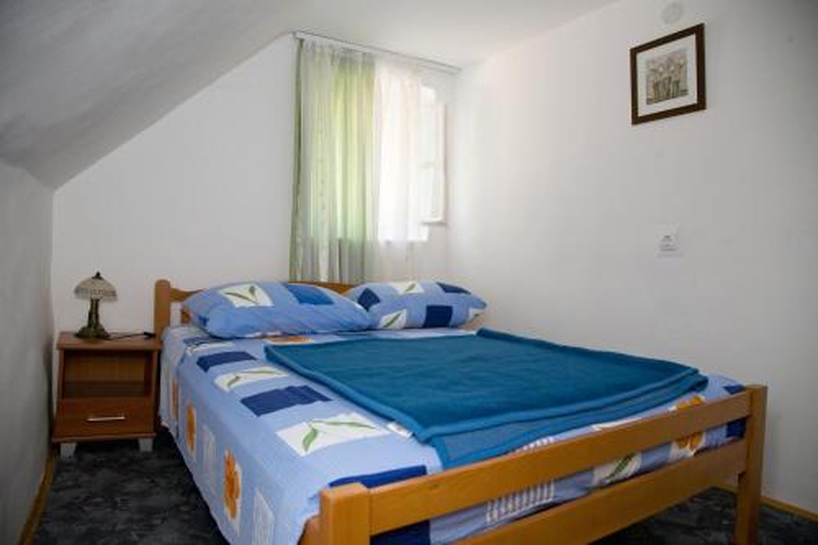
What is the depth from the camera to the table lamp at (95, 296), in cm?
251.6
